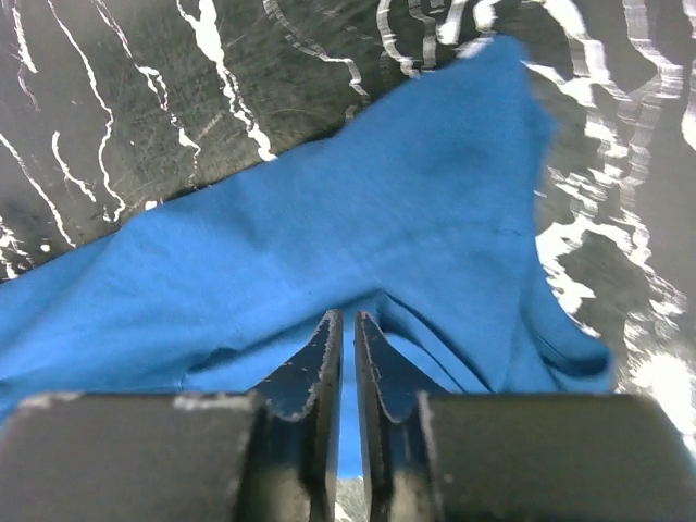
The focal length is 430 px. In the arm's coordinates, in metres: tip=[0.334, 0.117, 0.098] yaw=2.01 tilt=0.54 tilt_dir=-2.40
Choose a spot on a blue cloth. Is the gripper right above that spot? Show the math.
Blue cloth: at (397, 218)
Where the gripper would land: (371, 259)
Gap right in the picture ≈ 0.012 m
Gap up in the picture ≈ 0.021 m
Picture right, in the arm's axes = (cos(yaw), sin(yaw)) = (cos(2.01), sin(2.01)) = (-0.425, 0.905)
Picture up, in the arm's axes = (-sin(yaw), cos(yaw)) = (-0.905, -0.425)
Move = gap right · picture right + gap up · picture up = 0.012 · (-0.425, 0.905) + 0.021 · (-0.905, -0.425) = (-0.024, 0.002) m
Goal = tip + move = (0.334, 0.117) + (-0.024, 0.002) = (0.310, 0.119) m
Length of the move = √((-0.024)² + 0.002²) = 0.024 m
Lined up (within 0.02 m)? 0.024 ≥ 0.02, so no
